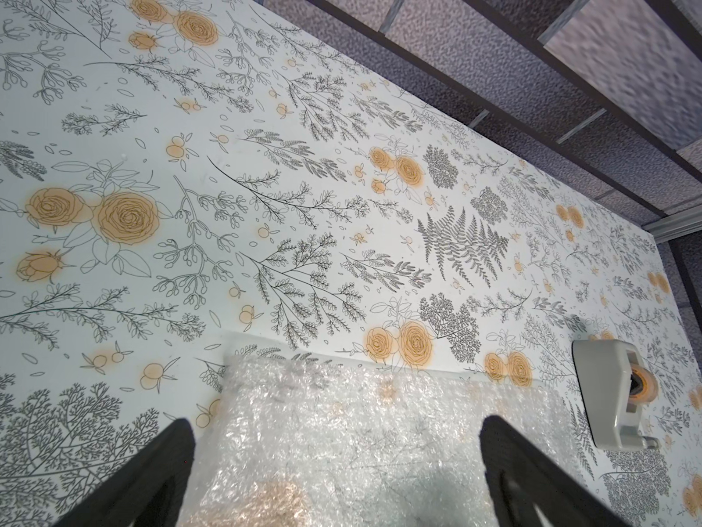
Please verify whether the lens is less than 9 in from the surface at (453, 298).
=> no
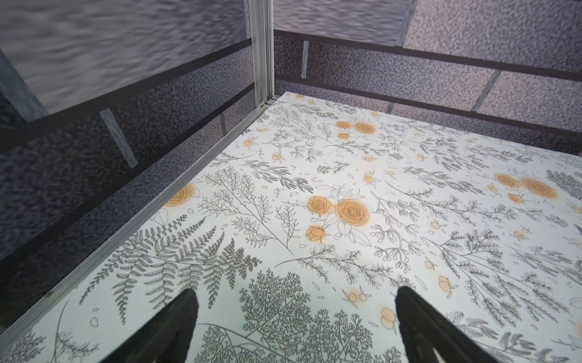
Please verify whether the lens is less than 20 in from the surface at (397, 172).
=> yes
